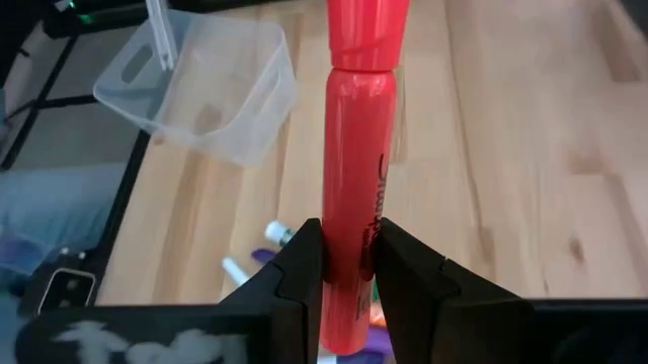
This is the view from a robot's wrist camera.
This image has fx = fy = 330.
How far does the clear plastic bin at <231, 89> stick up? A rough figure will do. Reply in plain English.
I'd say 78 millimeters.
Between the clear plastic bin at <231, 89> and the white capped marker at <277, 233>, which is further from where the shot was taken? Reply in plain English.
It's the clear plastic bin.
